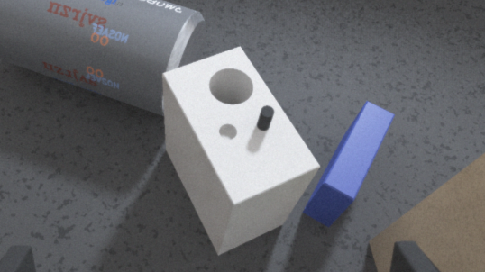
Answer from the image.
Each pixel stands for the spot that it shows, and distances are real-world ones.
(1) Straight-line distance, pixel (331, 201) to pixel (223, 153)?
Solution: around 3.0 in
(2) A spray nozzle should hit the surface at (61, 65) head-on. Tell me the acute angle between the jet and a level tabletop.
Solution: around 12°
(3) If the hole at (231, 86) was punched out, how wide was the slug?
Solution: around 0.8 in
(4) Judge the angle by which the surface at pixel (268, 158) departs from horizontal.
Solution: around 0°
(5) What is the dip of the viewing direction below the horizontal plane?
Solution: around 60°
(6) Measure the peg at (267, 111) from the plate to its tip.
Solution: around 0.5 in
